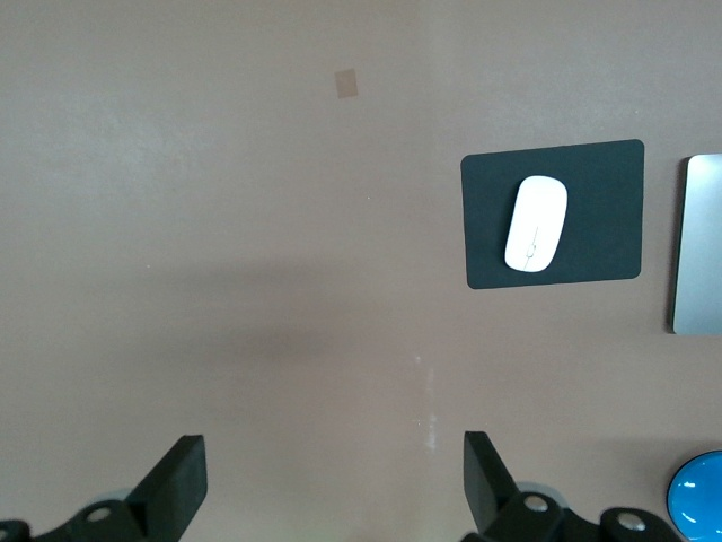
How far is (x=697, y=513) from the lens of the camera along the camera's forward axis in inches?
22.30

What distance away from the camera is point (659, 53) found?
0.474m

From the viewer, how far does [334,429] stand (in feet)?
1.962

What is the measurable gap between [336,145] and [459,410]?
374 mm

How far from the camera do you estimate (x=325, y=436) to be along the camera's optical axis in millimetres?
601

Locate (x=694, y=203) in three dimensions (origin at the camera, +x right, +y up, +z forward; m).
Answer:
(0.377, 0.082, 0.496)

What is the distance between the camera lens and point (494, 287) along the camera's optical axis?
54.1 cm

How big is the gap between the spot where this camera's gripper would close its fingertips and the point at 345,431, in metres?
0.459

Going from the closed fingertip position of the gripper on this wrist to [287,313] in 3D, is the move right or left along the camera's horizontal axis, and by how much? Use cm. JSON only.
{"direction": "left", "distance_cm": 9.0}

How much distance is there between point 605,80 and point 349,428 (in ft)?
1.730

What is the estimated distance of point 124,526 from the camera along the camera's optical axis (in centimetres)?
9.8

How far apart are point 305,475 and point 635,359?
1.528 feet

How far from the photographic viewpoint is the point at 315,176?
20.95 inches

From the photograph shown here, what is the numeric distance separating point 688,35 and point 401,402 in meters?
0.534

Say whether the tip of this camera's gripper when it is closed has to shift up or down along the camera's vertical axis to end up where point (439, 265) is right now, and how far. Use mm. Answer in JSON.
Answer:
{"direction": "up", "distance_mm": 75}

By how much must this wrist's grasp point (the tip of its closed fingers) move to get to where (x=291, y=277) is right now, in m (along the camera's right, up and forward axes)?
(-0.083, 0.061, 0.395)

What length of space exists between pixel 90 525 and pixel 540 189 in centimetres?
50.0

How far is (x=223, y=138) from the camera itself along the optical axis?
20.95 inches

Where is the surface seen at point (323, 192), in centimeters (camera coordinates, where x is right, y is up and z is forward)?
(-5.1, 10.2, 53.5)

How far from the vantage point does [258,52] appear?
0.509 m

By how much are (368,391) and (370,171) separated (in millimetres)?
285

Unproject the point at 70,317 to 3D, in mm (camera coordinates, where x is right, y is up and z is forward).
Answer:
(-406, -58, 599)

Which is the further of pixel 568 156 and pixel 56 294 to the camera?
pixel 56 294

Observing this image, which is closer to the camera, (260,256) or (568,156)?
(568,156)

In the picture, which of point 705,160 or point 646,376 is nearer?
point 705,160

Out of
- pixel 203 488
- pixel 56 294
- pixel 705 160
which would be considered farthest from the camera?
pixel 56 294

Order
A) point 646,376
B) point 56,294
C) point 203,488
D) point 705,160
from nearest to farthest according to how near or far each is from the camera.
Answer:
point 203,488, point 705,160, point 646,376, point 56,294
